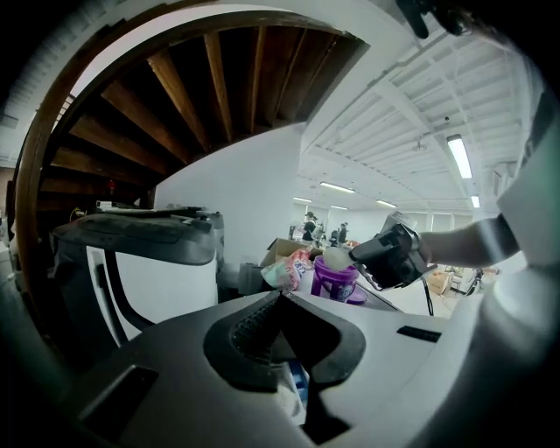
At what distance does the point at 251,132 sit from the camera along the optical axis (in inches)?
53.74

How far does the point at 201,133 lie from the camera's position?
102.4 centimetres

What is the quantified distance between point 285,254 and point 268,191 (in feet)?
2.65

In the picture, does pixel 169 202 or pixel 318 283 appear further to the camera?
pixel 169 202

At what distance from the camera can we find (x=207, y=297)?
0.40 metres

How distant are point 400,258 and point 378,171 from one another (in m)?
3.55

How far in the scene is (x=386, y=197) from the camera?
4031mm

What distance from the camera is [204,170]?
1365mm

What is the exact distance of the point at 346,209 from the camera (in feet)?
19.00

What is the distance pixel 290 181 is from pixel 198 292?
160.1 cm

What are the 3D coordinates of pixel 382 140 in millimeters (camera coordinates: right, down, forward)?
(1666, -1360, 1578)

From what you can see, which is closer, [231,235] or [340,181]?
[231,235]

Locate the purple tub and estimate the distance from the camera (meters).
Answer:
(335,279), 0.381 meters

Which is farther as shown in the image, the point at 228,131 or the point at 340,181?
the point at 340,181

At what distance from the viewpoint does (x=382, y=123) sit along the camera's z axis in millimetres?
1256

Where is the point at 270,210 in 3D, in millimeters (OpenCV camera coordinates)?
(-100, -186, 1659)

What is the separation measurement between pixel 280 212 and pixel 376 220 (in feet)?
16.99

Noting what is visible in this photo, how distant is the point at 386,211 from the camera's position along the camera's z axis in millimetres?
4665
